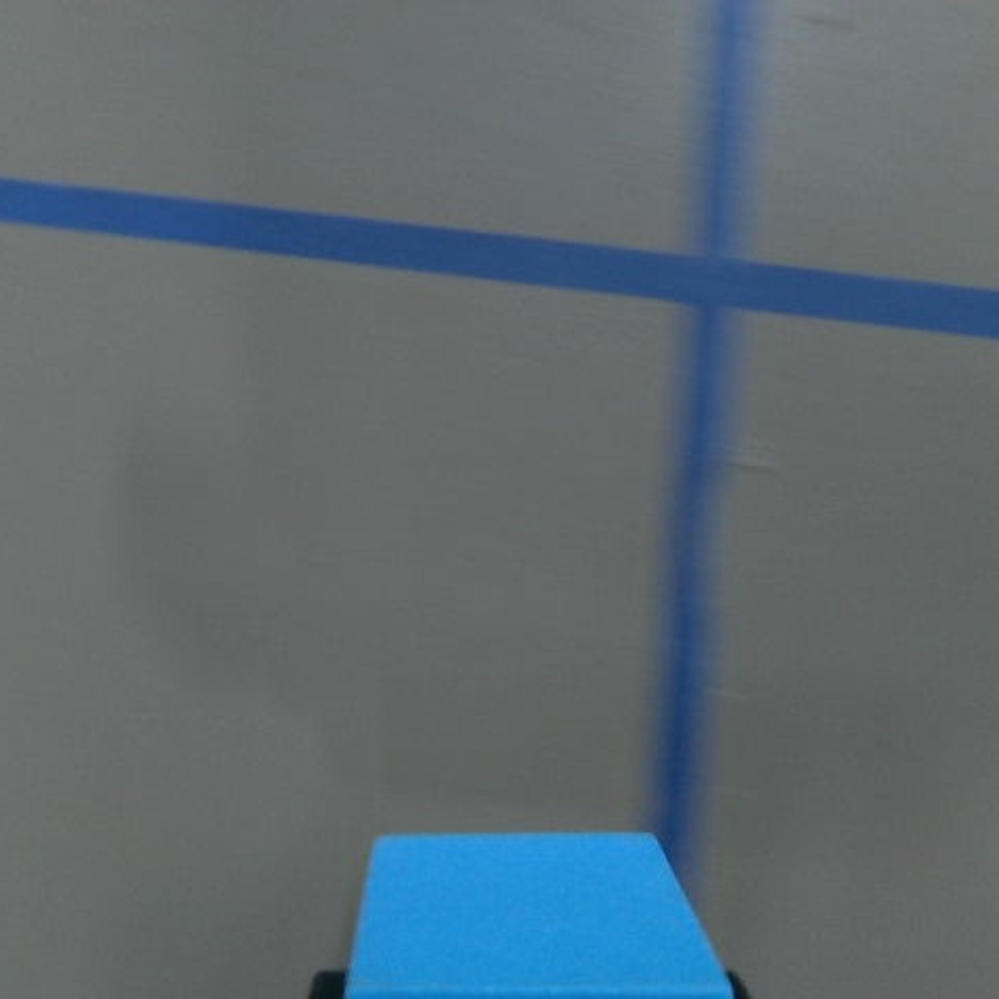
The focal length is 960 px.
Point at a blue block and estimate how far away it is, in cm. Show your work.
Location: (546, 914)
Opposite edges: (361, 915), (694, 915)
Size in pixels = 694 - 361 = 333 px
True size ≈ 4.7 cm
Depth = focal length × true size / size in pixels = 960 × 4.7 / 333 = 13.5 cm
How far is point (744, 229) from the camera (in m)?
0.22
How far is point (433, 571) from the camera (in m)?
0.23
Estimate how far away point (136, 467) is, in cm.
23.5
